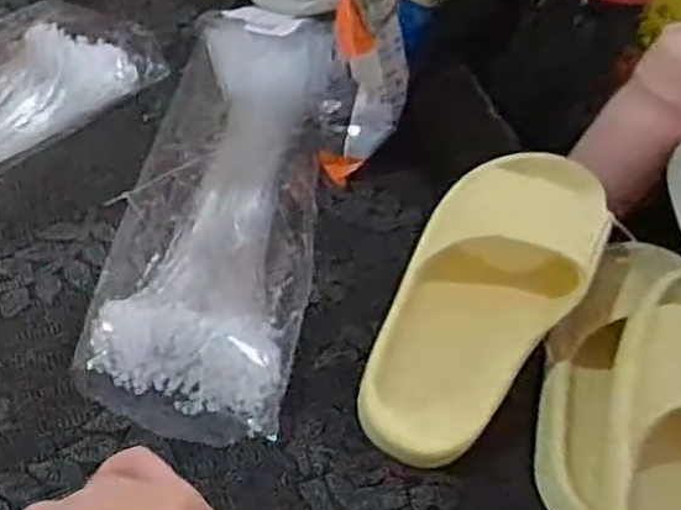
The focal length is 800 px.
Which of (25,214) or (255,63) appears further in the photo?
(255,63)

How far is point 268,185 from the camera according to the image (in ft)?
2.121

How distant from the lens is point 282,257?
1.976 feet

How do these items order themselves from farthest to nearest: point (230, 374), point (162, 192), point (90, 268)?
point (162, 192) → point (90, 268) → point (230, 374)

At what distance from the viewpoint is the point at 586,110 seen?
0.671 m

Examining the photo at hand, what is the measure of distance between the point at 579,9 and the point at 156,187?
327 mm

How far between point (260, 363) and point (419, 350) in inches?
4.02

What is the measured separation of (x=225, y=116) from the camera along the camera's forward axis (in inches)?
27.05

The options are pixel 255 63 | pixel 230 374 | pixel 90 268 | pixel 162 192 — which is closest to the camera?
pixel 230 374

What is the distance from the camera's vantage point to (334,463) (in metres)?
0.506

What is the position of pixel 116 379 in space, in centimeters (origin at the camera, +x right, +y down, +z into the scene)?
(-14.4, 8.0, 49.3)

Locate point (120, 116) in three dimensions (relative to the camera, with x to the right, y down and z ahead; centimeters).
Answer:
(-19.1, -12.0, 67.7)

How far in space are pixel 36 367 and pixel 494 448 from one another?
0.974ft

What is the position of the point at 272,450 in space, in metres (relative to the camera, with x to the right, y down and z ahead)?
(-0.043, 0.122, 0.495)

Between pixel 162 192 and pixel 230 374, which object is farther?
pixel 162 192

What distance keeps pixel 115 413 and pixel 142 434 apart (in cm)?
2.3

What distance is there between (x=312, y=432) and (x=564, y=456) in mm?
153

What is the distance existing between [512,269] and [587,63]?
189mm

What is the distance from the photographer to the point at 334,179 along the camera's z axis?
687 mm

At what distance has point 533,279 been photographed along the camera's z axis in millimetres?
551

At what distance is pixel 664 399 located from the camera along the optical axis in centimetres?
49.5

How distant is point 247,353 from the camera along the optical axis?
0.502 meters

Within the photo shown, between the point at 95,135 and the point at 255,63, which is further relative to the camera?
the point at 255,63
